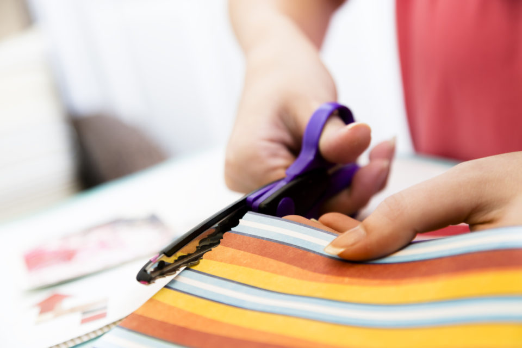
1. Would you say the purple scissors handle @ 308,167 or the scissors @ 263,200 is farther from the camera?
The purple scissors handle sits farther back.
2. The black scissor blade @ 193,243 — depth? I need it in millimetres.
It's about 318 millimetres away.
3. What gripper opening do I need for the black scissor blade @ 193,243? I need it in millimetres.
roughly 14 millimetres
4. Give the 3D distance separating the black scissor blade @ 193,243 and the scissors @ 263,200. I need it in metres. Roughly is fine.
I'd say 0.05 metres.
